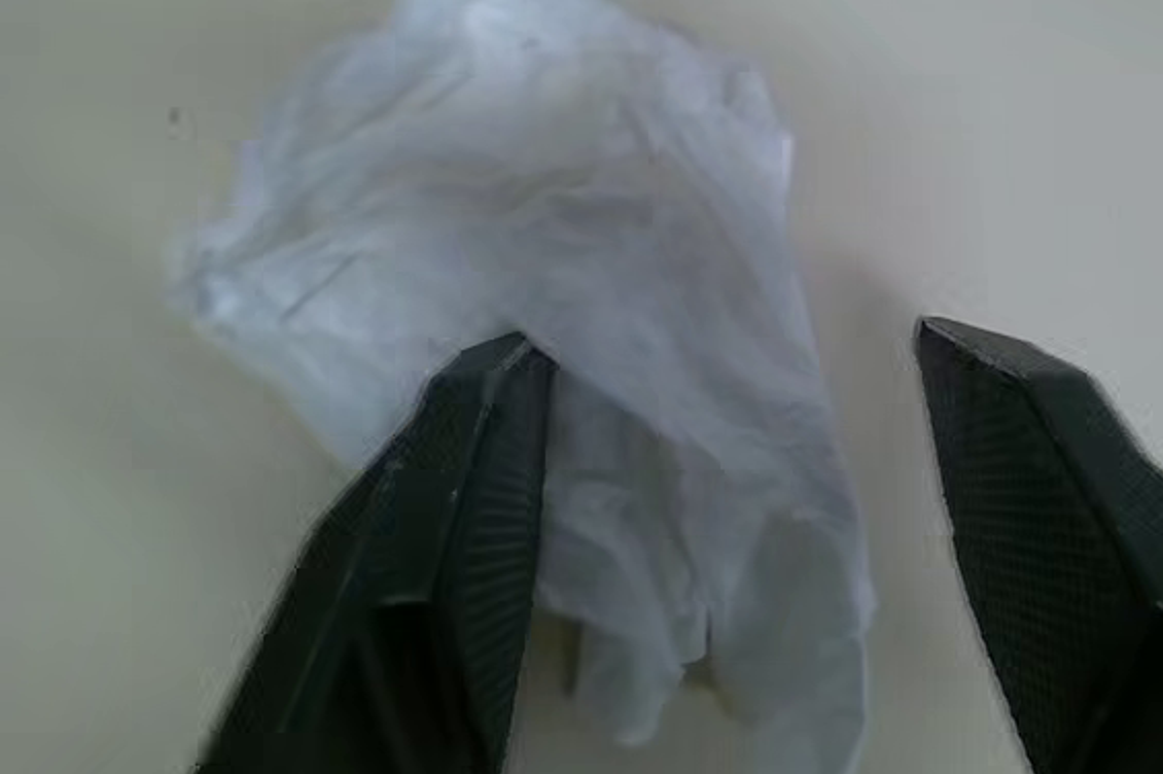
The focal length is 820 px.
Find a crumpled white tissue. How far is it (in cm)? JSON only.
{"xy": [536, 287], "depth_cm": 9.3}
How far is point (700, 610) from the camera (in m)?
0.087
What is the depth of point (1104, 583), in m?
0.062
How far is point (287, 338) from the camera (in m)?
0.090
